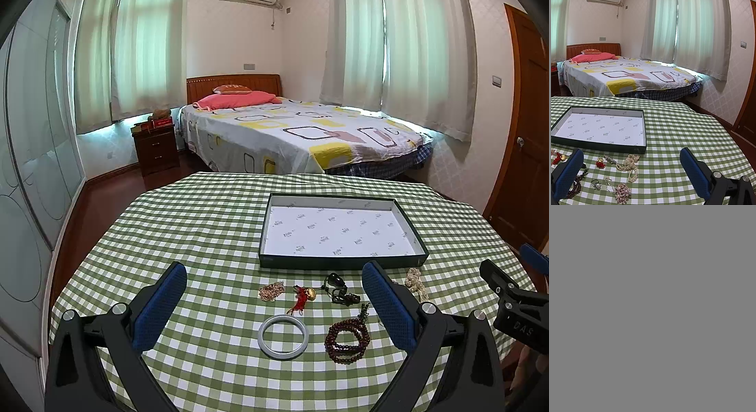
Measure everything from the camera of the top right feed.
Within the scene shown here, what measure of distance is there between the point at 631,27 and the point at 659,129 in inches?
109.07

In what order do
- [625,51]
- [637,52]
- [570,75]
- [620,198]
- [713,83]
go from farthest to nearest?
[625,51] > [637,52] > [713,83] > [570,75] > [620,198]

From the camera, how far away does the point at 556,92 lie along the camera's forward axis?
171.0cm

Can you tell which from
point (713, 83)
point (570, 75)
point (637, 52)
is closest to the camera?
point (570, 75)

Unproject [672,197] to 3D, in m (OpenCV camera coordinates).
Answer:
(0.057, 0.214, 0.209)

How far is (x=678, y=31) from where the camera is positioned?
1.65 metres

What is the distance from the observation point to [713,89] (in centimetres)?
159.8

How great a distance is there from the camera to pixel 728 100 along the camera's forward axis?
146.8cm

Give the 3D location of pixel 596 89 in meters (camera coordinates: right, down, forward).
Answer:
(-0.390, -0.096, 0.761)

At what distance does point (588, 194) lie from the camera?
0.17m

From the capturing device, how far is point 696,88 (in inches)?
62.18

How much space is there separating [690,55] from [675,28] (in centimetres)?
57.4

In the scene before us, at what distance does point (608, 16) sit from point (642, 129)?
3.11 meters

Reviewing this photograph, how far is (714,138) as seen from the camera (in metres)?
0.45

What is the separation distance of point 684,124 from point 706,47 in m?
1.45

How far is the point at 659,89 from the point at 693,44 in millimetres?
1075

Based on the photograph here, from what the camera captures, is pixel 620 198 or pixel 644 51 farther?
pixel 644 51

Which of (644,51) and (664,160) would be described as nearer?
(664,160)

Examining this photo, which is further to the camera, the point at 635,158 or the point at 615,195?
the point at 635,158

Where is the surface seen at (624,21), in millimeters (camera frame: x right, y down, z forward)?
(-603, -2097, 2482)

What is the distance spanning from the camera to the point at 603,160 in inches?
10.78

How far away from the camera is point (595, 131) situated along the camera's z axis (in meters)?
0.37

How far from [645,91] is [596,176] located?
2.433ft
